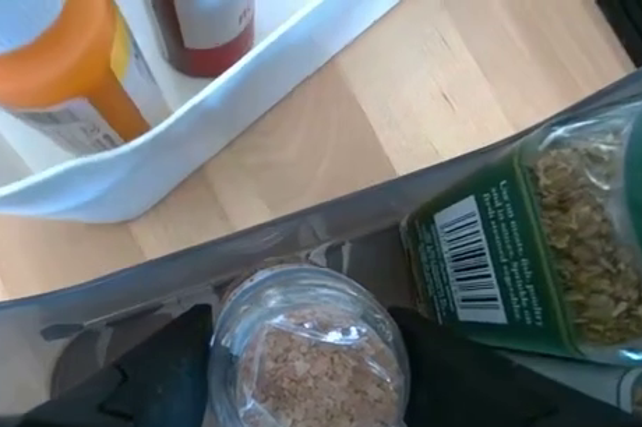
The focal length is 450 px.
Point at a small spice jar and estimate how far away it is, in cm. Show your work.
Location: (309, 370)
Endpoints: (210, 373), (408, 373)
Apparent size = 408 − 210 = 198 px
Real size ≈ 3.7 cm
Depth = focal length × real size ÷ apparent size = 450 × 3.7 ÷ 198 = 8.4 cm
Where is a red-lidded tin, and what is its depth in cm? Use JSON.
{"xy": [205, 27], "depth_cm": 12.8}
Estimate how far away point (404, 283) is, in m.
0.153
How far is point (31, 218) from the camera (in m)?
0.157
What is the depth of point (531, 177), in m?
0.082
